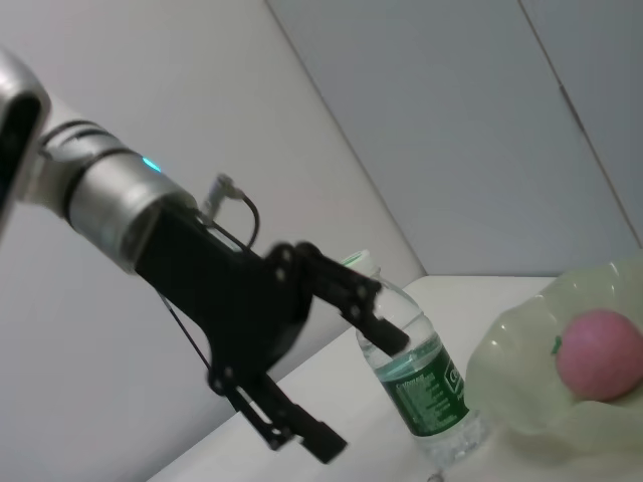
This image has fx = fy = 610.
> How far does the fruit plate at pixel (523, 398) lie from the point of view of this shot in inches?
18.6 inches
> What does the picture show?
A black and silver robot arm with a gripper reaches toward a plastic bottle with a green label, beside a pale wavy-edged dish holding a round pink object on a white surface.
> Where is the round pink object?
It is in the pale, wavy-edged dish.
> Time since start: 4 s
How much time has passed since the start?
4 seconds
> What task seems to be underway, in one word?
Grasping
